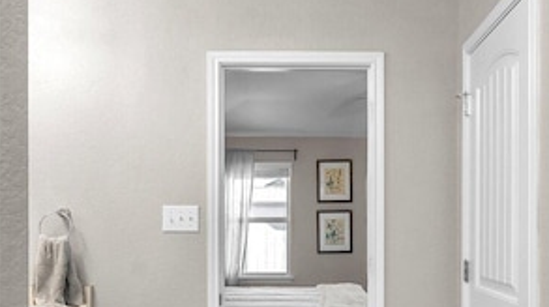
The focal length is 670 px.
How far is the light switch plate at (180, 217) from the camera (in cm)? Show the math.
Edge pixels: (161, 219), (199, 219)
True span ≈ 17.2 cm
Span in the image = 199 - 161 = 38 px
Depth = focal length × true span / span in the image = 670 × 17.2 / 38 = 303.3 cm
